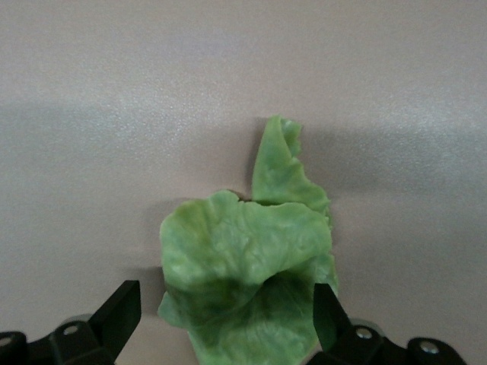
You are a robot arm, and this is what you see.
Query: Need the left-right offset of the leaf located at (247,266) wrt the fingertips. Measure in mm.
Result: right by 11
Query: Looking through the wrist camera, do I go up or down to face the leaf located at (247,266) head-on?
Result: up
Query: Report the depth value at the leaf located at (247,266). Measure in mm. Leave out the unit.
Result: 140
